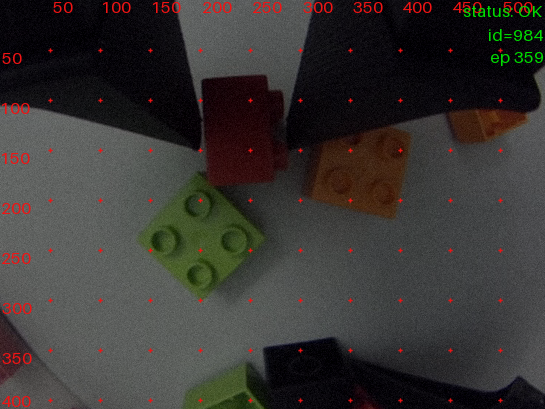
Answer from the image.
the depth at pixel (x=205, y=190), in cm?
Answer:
Approximately 10.4 cm.
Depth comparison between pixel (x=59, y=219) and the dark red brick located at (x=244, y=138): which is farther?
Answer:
Pixel (x=59, y=219).
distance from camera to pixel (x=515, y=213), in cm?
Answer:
Approximately 13.7 cm.
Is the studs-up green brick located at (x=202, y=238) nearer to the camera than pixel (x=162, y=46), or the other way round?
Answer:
Pixel (x=162, y=46).
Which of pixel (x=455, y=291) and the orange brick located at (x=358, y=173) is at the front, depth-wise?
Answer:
The orange brick located at (x=358, y=173).
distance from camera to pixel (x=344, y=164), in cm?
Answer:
Approximately 10.8 cm.
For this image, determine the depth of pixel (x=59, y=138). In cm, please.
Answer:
Approximately 11.5 cm.
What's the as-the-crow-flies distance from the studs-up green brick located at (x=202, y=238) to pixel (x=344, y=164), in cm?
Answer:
Approximately 5.2 cm.
